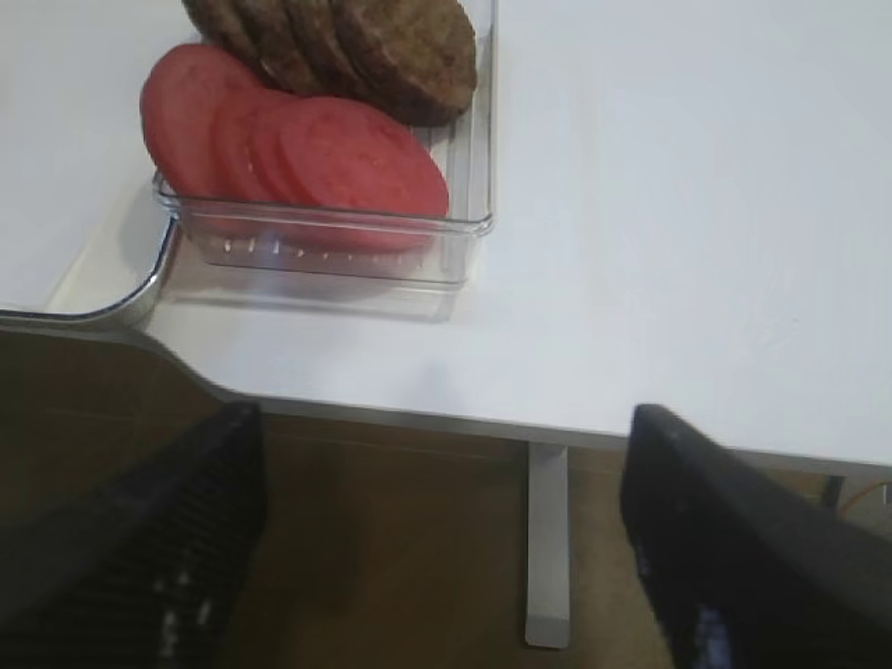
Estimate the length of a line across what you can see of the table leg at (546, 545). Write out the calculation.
Physical size: about 6.8 cm
Endpoints: (527, 545), (569, 545)
Size in the image = 569 - 527 = 42 px
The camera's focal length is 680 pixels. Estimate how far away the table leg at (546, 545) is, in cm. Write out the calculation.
Distance = focal length * physical size / size in the image = 680 * 6.8 / 42 = 110.1 cm
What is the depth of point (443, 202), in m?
0.318
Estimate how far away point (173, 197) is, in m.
0.262
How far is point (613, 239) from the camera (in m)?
0.333
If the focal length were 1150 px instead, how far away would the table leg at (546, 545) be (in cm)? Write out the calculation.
Distance = focal length * physical size / size in the image = 1150 * 6.8 / 42 = 186.2 cm
